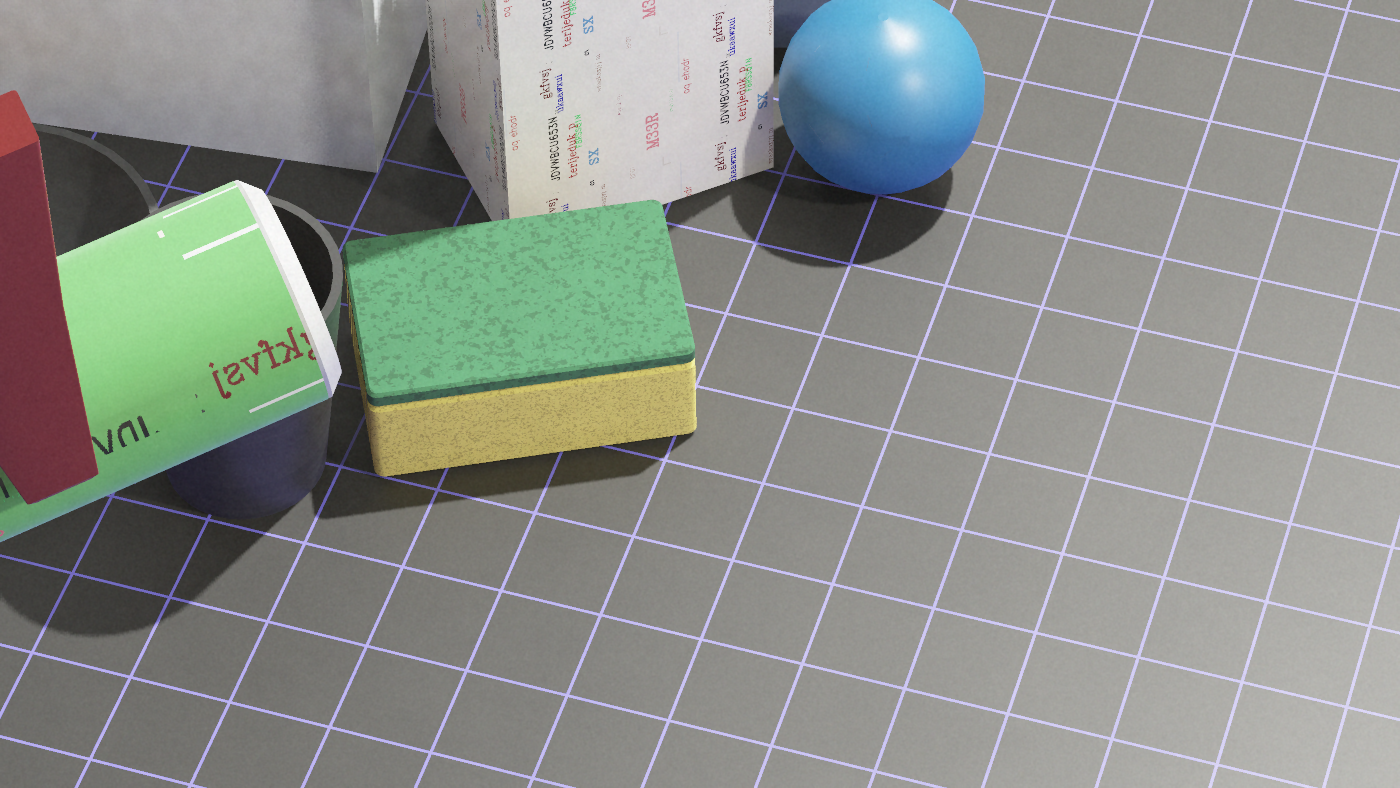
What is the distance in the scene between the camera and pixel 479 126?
1553 mm

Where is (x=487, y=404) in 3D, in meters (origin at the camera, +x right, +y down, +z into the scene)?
(-0.066, 0.003, 1.490)

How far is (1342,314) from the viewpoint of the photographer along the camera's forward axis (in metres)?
1.549

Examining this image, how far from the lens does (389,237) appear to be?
1.521m

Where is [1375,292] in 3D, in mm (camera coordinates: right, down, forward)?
(217, -33, 1555)

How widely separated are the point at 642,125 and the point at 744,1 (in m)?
0.054

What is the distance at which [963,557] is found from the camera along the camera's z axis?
4.875ft

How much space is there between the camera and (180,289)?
105.5 cm

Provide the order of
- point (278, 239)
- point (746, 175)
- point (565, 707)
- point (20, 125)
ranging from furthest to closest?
1. point (746, 175)
2. point (565, 707)
3. point (278, 239)
4. point (20, 125)

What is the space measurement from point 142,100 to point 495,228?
145mm

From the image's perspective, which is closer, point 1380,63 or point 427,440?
point 427,440

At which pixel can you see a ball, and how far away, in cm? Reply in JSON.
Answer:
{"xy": [881, 93], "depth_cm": 153.6}

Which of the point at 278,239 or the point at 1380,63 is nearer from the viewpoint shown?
the point at 278,239

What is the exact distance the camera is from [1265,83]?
1617mm

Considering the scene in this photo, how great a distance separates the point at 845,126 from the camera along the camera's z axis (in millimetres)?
1541

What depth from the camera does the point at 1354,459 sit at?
4.953 feet

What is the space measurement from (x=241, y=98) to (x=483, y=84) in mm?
96

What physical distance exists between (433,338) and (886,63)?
17.2 centimetres
